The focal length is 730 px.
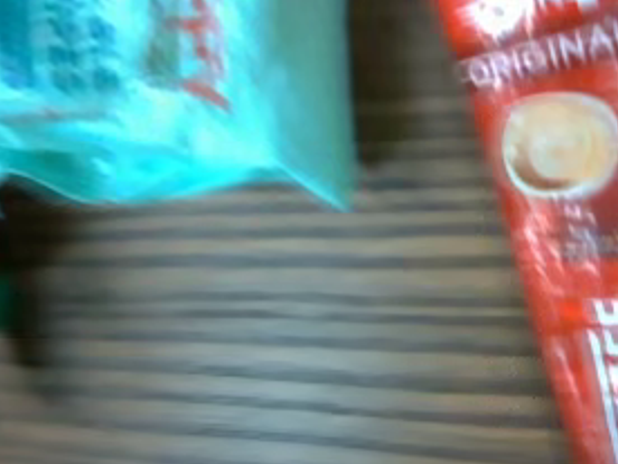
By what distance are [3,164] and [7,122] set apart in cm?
1.2

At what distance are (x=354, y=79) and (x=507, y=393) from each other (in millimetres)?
68

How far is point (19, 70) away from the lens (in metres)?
0.12

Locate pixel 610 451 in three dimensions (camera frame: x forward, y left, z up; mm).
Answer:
(119, -52, -38)

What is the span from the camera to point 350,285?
0.14 m

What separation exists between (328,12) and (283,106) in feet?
0.05

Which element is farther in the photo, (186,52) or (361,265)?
(361,265)

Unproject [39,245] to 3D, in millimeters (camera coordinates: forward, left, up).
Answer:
(171, 60, -3)

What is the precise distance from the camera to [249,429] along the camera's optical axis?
0.552 feet

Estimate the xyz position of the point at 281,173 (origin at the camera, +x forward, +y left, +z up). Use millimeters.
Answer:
(115, 4, 9)

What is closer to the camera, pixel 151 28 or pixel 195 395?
pixel 151 28

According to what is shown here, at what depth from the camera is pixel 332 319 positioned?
14.9cm

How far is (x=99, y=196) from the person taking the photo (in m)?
0.13

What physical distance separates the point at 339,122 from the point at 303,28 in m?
0.02

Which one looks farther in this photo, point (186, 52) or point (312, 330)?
point (312, 330)

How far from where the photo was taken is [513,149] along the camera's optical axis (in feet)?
0.35

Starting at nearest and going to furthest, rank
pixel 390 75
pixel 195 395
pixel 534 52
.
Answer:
1. pixel 534 52
2. pixel 390 75
3. pixel 195 395

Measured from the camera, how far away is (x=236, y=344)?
0.528 ft

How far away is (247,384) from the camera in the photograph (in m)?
0.16

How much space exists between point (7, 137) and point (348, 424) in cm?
8.7

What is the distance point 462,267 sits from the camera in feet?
0.44

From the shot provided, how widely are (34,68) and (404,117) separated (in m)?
0.06

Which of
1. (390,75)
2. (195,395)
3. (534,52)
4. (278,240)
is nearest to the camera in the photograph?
(534,52)
